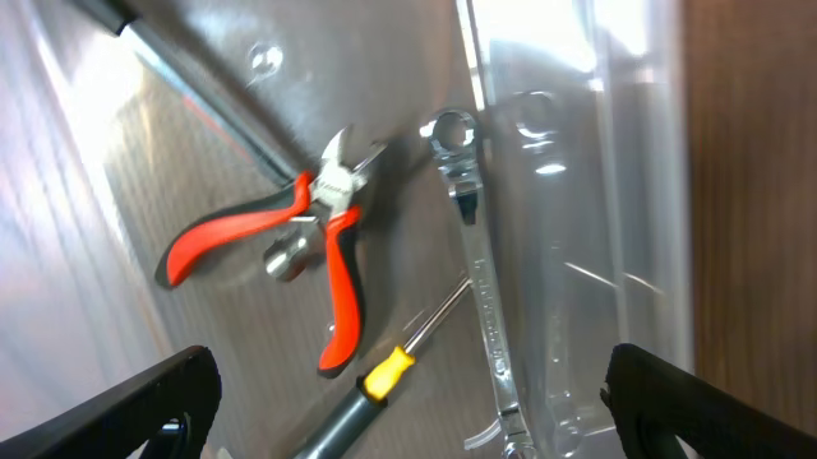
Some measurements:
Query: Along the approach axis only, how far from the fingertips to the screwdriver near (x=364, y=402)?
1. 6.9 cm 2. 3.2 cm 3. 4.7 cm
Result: 1.
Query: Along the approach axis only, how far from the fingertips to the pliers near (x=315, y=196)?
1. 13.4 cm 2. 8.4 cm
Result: 2.
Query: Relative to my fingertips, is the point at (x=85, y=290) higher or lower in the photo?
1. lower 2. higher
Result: 2.
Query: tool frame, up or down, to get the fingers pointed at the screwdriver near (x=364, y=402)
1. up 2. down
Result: 2.
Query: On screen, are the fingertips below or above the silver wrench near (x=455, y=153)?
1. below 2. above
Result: 1.
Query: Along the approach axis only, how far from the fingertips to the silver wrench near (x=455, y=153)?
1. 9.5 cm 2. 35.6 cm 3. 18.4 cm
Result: 1.
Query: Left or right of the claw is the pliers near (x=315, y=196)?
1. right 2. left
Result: 2.
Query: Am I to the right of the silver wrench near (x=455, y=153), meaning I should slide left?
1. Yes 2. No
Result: 2.
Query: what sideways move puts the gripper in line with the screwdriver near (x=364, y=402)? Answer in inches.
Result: 0.7 in to the left.
